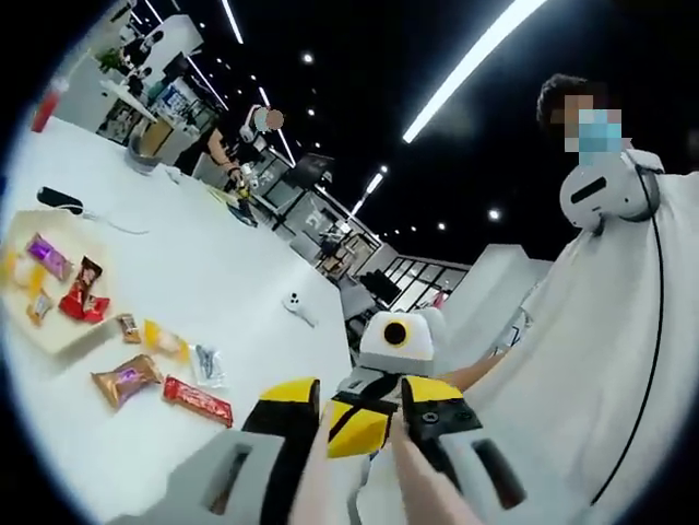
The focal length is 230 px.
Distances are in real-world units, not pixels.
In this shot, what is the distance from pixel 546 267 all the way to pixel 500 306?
792mm

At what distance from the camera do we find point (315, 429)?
0.065m

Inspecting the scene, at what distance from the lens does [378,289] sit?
12.796 ft

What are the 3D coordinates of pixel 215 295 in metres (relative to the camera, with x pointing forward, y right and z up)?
(0.406, -0.287, -0.050)

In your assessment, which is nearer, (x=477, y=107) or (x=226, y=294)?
(x=226, y=294)

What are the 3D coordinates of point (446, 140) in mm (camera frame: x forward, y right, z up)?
(2446, 1144, 1665)

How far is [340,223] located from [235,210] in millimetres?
4717

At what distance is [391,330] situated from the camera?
0.726 feet

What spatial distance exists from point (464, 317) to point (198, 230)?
8.541 ft

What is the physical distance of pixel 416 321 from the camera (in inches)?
8.65

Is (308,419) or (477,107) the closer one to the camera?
(308,419)

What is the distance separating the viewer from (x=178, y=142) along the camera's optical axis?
111.32 inches

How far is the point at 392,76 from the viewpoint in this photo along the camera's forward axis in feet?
6.576

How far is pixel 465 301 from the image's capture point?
262.1 cm

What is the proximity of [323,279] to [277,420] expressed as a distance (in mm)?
1657

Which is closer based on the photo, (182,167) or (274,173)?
(182,167)

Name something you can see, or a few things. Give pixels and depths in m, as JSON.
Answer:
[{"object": "table", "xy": [218, 273], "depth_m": 0.492}]

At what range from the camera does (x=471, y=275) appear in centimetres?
292.7
